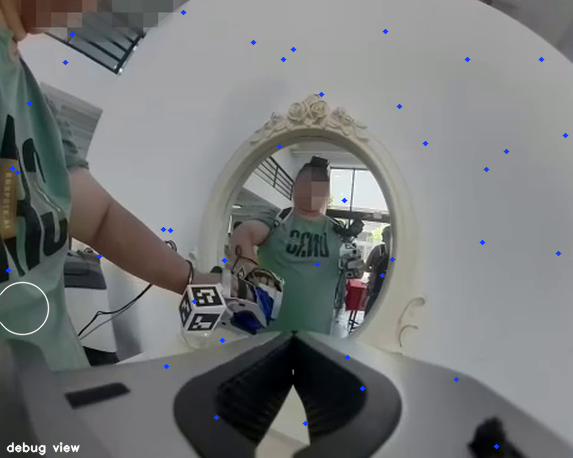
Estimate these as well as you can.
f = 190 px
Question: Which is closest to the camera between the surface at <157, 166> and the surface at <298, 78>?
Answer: The surface at <298, 78>

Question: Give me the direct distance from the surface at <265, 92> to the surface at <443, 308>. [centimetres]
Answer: 70 centimeters

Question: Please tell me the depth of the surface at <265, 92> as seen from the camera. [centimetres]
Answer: 49 centimeters

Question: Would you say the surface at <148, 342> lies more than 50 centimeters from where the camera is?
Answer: Yep

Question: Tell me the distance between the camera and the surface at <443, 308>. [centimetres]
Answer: 29 centimeters

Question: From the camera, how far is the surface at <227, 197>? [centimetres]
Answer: 52 centimeters

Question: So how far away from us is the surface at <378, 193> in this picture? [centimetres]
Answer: 40 centimeters

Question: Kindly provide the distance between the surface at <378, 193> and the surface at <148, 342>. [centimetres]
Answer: 100 centimeters

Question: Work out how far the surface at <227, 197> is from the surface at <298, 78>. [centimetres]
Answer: 39 centimeters

